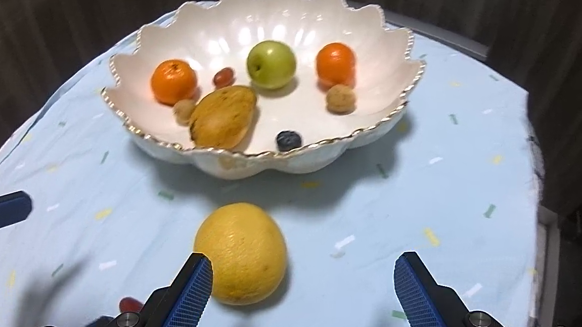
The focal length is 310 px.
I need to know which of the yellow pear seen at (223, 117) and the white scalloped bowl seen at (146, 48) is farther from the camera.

white scalloped bowl

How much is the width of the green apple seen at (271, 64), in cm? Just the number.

4.8

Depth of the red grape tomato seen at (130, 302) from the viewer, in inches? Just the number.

6.4

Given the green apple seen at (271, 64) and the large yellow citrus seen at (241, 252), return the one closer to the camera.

large yellow citrus

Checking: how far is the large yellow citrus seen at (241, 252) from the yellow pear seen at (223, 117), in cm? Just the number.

11.6

